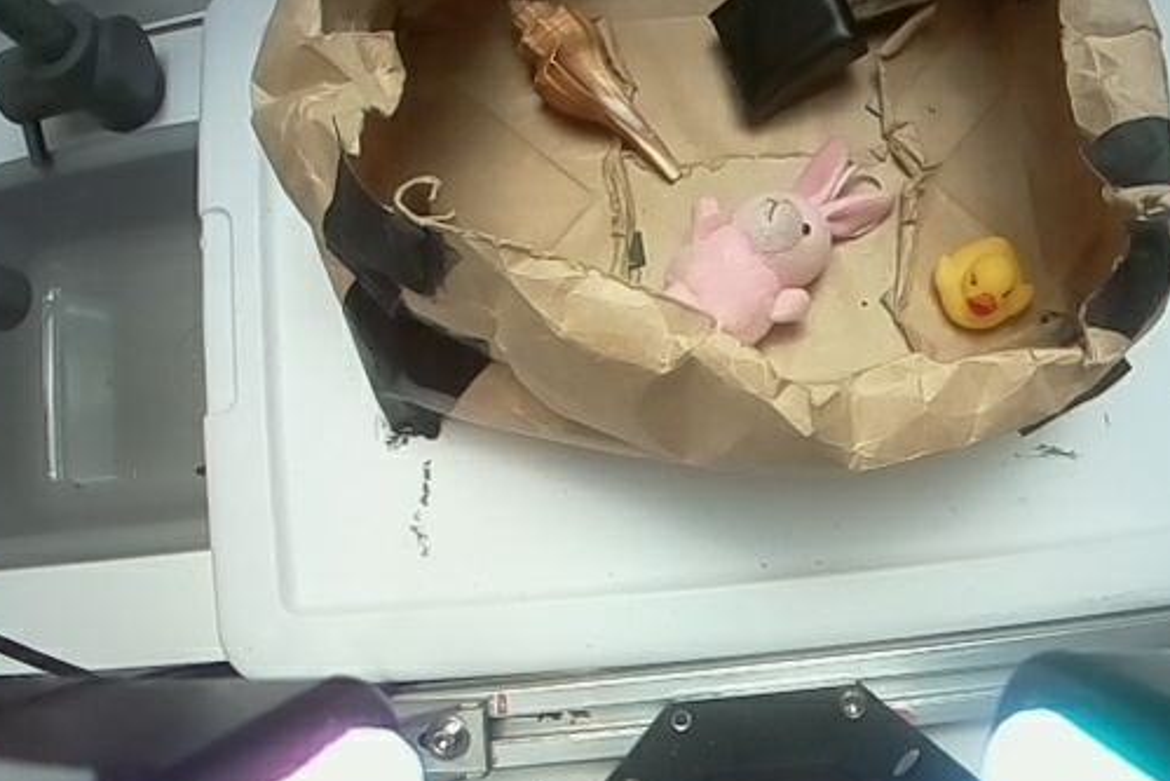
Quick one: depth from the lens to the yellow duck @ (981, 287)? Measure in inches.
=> 10.8
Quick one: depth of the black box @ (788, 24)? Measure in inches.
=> 10.8
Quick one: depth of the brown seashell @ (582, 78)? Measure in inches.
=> 11.3
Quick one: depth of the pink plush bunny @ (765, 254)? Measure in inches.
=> 10.7
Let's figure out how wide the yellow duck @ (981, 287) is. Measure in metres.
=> 0.030
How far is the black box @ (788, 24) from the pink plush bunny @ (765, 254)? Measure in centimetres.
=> 8.7
